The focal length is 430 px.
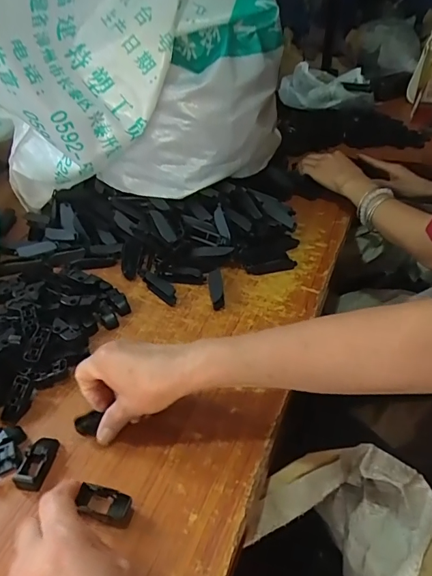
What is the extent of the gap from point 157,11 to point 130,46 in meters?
0.053

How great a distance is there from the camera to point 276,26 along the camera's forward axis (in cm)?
59.2

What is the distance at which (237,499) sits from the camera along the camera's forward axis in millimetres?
379

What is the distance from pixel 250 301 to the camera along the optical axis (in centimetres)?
57.7

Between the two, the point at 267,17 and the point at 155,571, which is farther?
the point at 267,17

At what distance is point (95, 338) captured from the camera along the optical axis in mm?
537

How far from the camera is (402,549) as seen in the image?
423mm

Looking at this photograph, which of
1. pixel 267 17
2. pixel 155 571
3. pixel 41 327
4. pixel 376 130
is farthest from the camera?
pixel 376 130

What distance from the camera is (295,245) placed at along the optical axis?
0.666 metres

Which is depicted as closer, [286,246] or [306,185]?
[286,246]

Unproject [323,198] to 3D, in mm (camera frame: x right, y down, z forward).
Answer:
(190, -158, 765)

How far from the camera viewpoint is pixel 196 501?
1.247ft

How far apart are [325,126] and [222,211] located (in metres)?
0.556

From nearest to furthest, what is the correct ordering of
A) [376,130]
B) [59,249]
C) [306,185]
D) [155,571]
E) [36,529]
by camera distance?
[36,529] < [155,571] < [59,249] < [306,185] < [376,130]

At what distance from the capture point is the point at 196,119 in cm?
61.6

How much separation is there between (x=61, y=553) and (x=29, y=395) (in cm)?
22.8

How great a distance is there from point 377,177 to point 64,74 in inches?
20.61

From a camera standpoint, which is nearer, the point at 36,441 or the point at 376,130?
the point at 36,441

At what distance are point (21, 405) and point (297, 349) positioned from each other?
0.293 meters

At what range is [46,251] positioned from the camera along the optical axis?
659 mm

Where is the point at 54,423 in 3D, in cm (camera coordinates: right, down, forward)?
(-16.5, 13.9, 44.4)

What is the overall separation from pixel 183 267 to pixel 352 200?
313mm

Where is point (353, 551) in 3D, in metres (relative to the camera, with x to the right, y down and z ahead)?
(0.144, 0.274, 0.449)
